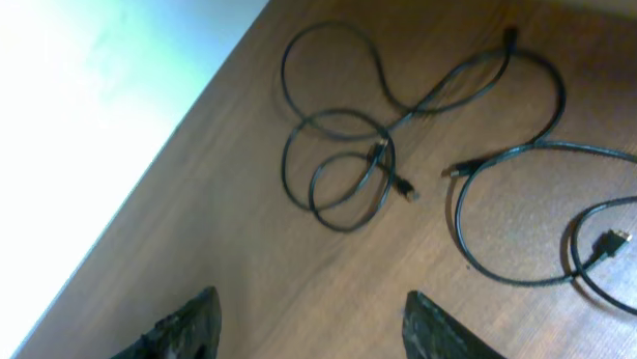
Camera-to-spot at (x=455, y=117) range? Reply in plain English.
Its depth is about 43.6 centimetres.

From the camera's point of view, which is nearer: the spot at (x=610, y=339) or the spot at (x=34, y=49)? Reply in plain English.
Pretty sure it's the spot at (x=610, y=339).

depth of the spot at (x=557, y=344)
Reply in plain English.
Depth: 32.4 centimetres.

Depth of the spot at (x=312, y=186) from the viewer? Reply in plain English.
48.8 centimetres or so.

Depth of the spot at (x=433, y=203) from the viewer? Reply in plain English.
41.3 centimetres from the camera.

